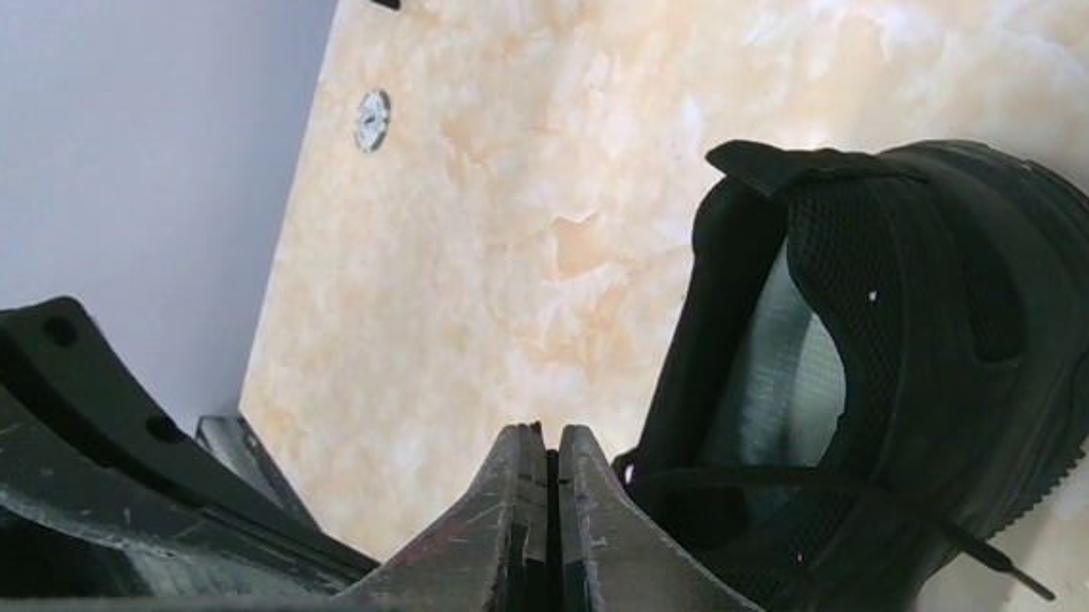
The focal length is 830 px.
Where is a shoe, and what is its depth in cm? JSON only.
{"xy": [904, 354], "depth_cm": 16.6}
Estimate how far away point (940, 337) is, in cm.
16.9
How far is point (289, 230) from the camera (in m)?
0.614
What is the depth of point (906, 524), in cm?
18.3
